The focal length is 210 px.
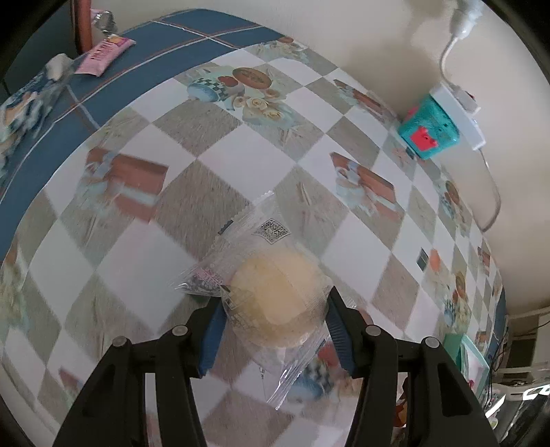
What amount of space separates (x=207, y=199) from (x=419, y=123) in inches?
12.41

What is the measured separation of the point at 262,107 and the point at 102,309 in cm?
23.8

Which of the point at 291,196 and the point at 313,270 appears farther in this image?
the point at 291,196

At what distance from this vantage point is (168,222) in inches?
5.59

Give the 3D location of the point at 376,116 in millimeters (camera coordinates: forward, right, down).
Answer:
(263, 159, -187)

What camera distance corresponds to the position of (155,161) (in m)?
0.149

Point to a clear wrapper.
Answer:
[278,296]

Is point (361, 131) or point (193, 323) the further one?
point (361, 131)

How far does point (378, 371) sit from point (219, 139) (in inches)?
7.69

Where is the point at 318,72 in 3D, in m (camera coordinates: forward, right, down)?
(0.252, 0.069, -0.257)

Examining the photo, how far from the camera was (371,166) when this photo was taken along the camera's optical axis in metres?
0.222

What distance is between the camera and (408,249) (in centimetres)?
20.9

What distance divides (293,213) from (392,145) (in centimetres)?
20.9

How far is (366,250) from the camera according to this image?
0.188 m

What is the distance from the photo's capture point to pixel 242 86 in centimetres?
19.7

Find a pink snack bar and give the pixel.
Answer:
(103, 55)

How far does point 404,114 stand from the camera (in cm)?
28.5

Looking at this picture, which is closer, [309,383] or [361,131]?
[309,383]

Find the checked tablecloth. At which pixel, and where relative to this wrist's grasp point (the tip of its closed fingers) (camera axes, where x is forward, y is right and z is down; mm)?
[220, 144], offset (39, -47, -115)

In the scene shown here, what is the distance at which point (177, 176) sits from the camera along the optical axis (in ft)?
0.499

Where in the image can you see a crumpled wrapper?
[56, 67]
